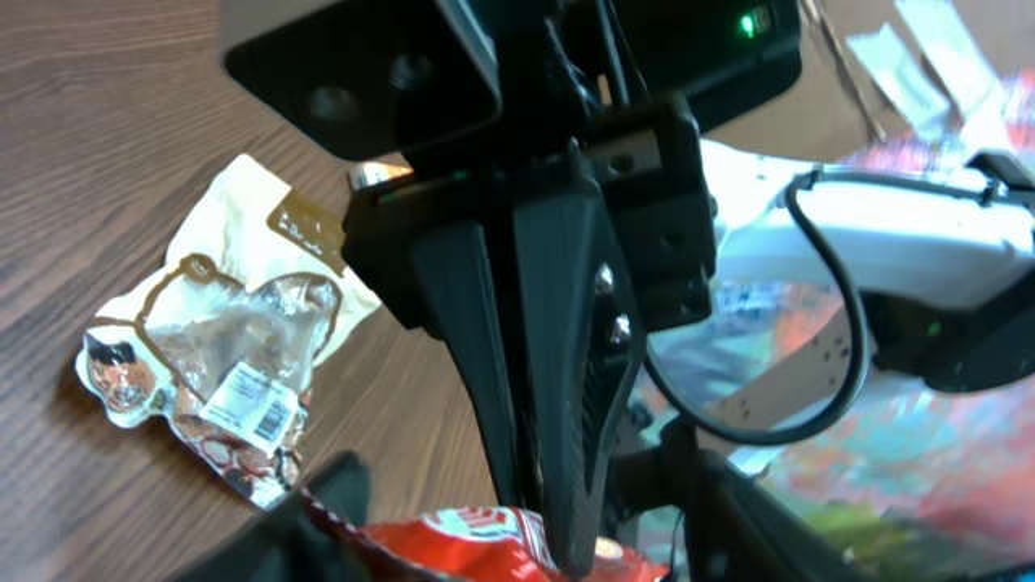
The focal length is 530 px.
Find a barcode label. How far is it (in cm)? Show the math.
Location: (253, 404)
Edges: (219, 387), (287, 427)
Span in pixels = √((287 − 219)² + (427 − 387)²) = 79 px
Actual span ≈ 4.7 cm
Distance = focal length × actual span / span in pixels = 530 × 4.7 / 79 = 31.5 cm
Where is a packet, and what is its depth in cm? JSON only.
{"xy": [206, 346], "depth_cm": 31.9}
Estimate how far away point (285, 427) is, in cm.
33.2
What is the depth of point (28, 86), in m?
0.333
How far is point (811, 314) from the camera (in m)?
0.952
